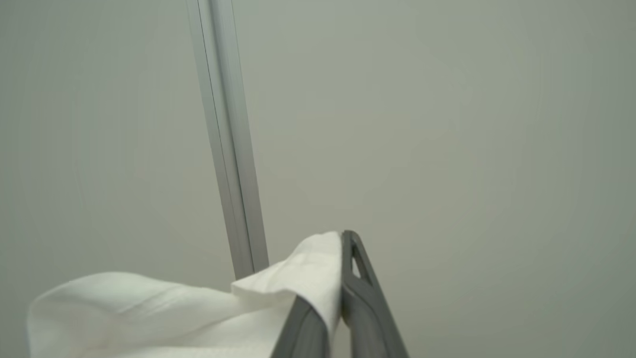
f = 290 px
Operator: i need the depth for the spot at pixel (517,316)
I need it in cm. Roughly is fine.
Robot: 39
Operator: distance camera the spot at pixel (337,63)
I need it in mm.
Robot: 393
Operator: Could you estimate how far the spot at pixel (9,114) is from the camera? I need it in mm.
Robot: 471
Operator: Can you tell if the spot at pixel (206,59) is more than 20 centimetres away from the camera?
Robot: Yep
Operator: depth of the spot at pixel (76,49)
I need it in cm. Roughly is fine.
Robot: 44
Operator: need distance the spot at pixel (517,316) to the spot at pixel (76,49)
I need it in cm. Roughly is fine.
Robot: 74
